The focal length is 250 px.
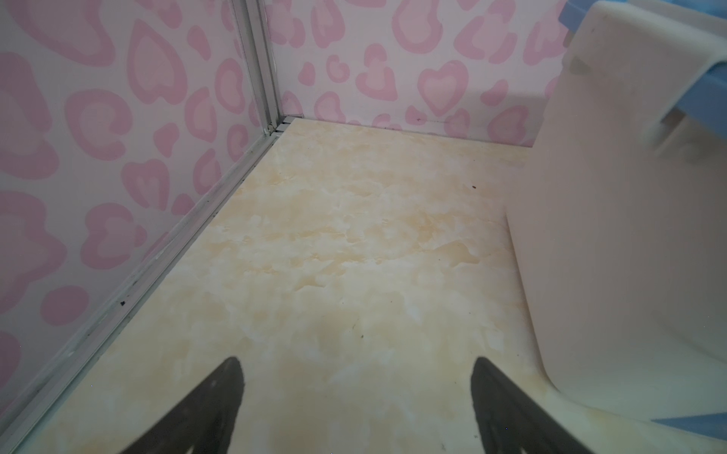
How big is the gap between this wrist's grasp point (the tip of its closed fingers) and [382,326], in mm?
118

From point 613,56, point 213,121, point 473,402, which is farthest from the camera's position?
point 213,121

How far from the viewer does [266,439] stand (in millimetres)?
160

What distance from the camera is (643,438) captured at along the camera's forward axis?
16.0 centimetres

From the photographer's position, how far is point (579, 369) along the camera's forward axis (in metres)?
0.15

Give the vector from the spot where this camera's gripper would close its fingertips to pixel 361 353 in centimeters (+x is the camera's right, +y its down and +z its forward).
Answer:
(0.6, 3.9, 9.9)

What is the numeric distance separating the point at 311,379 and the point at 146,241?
0.856ft

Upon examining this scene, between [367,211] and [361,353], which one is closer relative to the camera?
[361,353]

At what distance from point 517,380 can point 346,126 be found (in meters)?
0.38

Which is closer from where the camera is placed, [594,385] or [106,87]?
[594,385]

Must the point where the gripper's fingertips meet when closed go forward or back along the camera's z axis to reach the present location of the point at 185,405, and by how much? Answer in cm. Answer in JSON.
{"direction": "back", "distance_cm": 2.4}

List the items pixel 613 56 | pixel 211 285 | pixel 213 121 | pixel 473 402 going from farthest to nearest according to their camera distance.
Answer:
pixel 213 121 → pixel 211 285 → pixel 613 56 → pixel 473 402

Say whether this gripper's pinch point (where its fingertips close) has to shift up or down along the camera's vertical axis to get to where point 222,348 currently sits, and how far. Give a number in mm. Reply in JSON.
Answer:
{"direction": "down", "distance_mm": 36}

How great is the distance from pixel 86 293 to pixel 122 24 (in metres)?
0.25

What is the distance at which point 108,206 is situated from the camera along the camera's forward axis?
256mm

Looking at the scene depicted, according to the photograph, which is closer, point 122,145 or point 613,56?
point 613,56

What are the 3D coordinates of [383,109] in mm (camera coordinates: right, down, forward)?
(51, -189, 436)

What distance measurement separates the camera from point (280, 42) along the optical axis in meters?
0.41

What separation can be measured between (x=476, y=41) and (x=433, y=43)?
56mm

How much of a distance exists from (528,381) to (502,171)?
0.814 ft

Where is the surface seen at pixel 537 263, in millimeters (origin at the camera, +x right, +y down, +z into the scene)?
(143, 27, 197)

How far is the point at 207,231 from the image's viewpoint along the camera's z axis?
27.1 centimetres

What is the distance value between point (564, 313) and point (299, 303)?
19.0cm

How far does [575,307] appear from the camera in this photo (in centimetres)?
15.0

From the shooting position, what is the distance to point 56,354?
0.750ft

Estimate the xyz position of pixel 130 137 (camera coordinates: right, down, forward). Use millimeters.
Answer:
(-233, -88, 265)

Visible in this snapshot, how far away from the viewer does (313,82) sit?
436 mm
